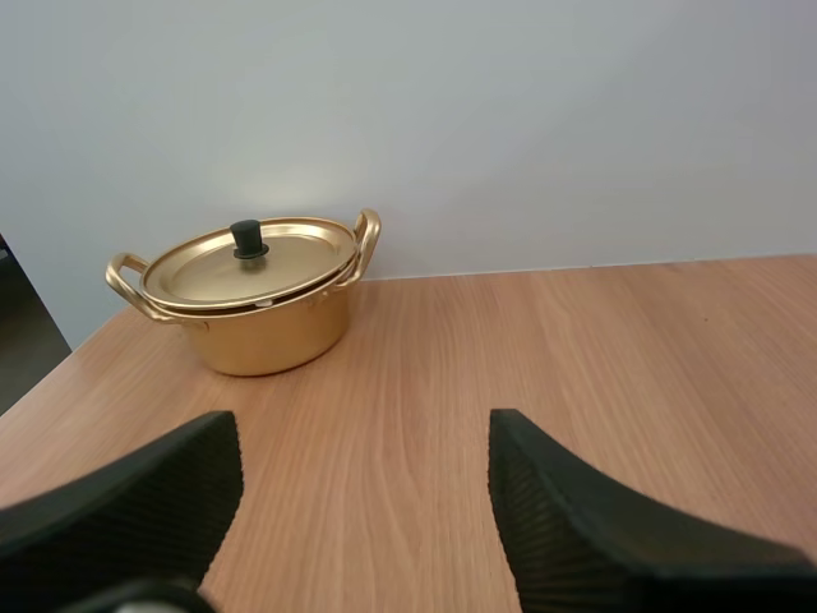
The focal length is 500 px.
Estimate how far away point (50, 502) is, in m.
0.070
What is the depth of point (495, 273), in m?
0.494
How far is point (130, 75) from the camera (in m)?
0.422
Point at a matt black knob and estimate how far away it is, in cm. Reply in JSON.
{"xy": [244, 236], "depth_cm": 38.5}
